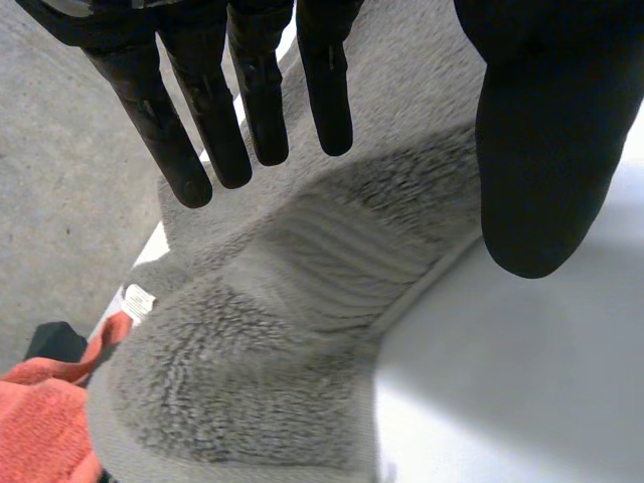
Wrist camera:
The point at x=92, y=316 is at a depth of 0.586 meters.
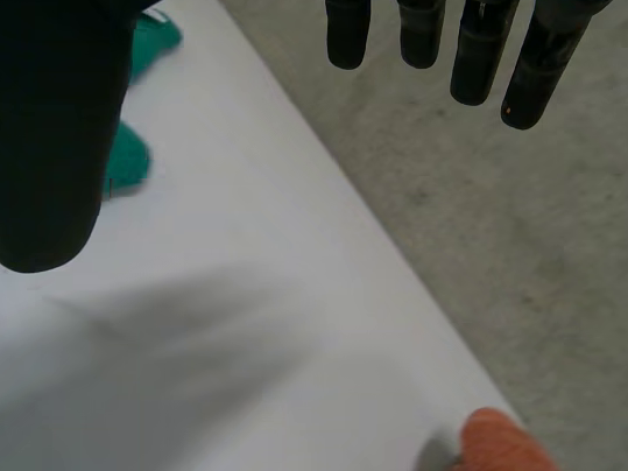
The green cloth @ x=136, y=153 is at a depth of 0.305 meters.
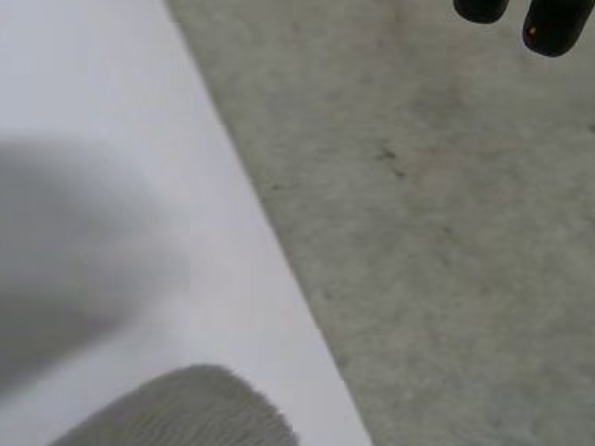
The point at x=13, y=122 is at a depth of 0.245 meters.
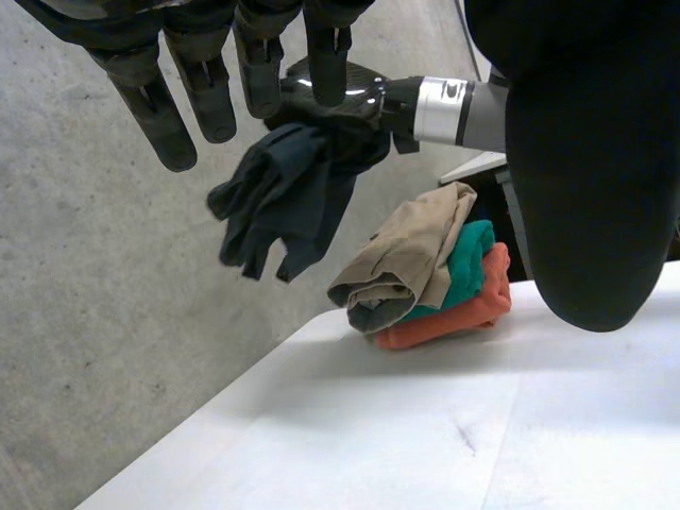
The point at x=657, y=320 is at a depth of 0.491 meters.
